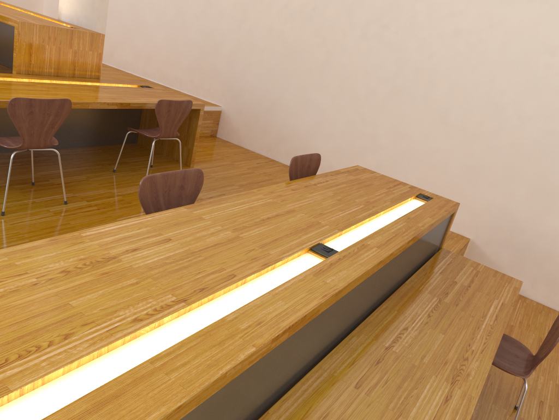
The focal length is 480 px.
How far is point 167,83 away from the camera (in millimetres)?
6235

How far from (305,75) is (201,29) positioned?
1.56m

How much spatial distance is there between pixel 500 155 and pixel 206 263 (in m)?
3.54

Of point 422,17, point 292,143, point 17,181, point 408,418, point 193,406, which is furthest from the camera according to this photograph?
point 292,143

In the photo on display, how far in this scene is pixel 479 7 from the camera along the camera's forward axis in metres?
4.18

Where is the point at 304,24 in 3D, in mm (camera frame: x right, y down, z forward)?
(261, -1945, 5079)

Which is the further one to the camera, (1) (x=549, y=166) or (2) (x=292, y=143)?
(2) (x=292, y=143)

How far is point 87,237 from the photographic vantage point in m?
1.56

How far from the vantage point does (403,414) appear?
161cm

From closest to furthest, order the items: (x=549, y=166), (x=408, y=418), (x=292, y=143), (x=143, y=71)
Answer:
1. (x=408, y=418)
2. (x=549, y=166)
3. (x=292, y=143)
4. (x=143, y=71)

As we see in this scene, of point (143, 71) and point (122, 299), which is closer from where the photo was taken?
point (122, 299)

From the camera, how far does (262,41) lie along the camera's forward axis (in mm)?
5383

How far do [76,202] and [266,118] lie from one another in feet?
9.08

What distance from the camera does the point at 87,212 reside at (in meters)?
3.13

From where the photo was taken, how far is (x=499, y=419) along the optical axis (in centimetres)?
267

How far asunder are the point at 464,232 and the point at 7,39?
4882 mm

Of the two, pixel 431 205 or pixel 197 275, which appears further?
pixel 431 205

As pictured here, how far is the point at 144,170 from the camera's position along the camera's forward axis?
4146 mm

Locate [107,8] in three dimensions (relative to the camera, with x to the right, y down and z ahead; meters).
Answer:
(-1.64, -1.91, 4.61)

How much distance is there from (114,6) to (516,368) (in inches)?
251

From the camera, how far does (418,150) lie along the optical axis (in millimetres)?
4668

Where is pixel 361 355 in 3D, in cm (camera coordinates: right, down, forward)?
(31, 56, 186)

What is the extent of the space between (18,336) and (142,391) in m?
0.32
